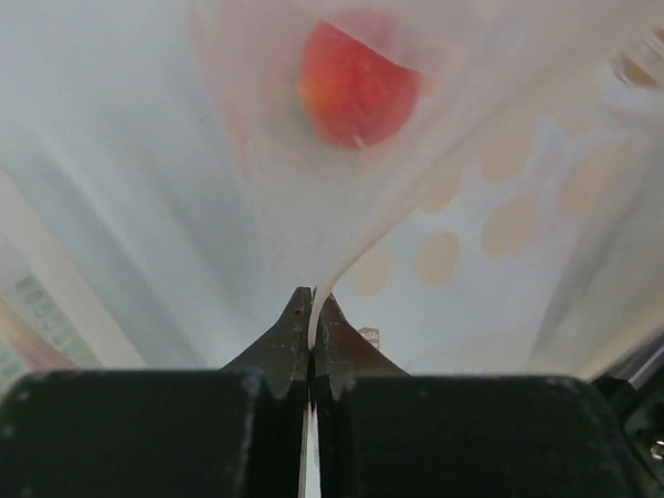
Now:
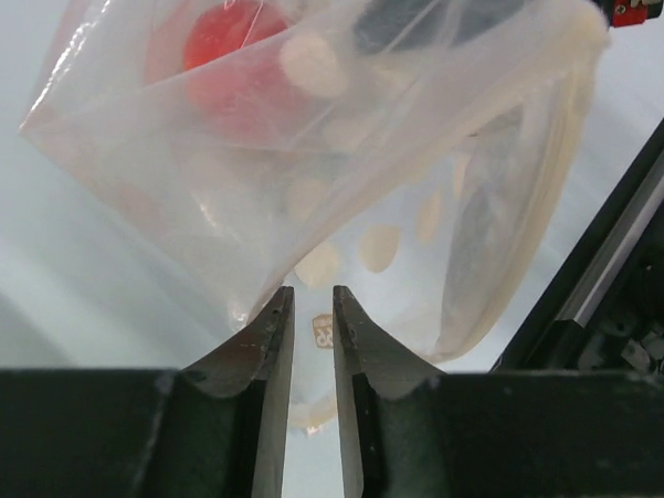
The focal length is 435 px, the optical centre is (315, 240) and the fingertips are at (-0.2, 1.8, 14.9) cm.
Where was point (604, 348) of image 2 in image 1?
[652, 415]
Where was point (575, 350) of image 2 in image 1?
[625, 409]
